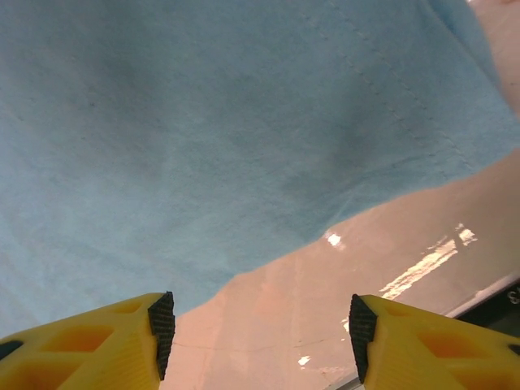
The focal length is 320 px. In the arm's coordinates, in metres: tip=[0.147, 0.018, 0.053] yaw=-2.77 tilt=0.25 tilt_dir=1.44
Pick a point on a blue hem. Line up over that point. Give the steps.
Blue hem: pixel (267, 257)
Spot straight below the gripper: (275, 213)
Gap right in the image ≈ -0.002 m
Gap up in the image ≈ -0.028 m
Image right, in the arm's axes = (cos(yaw), sin(yaw)) = (cos(-2.77), sin(-2.77)) = (-0.932, -0.363)
Image up, in the arm's axes = (-sin(yaw), cos(yaw)) = (0.363, -0.932)
Move = gap right * image right + gap up * image up = -0.002 * (-0.932, -0.363) + (-0.028) * (0.363, -0.932) = (-0.008, 0.027) m
Target = tip + move = (0.147, 0.018) + (-0.008, 0.027) = (0.139, 0.045) m
Length of the move = sqrt((-0.008)^2 + 0.027^2) = 0.028 m
Already lined up (within 0.02 m)? 0.028 >= 0.02, so no
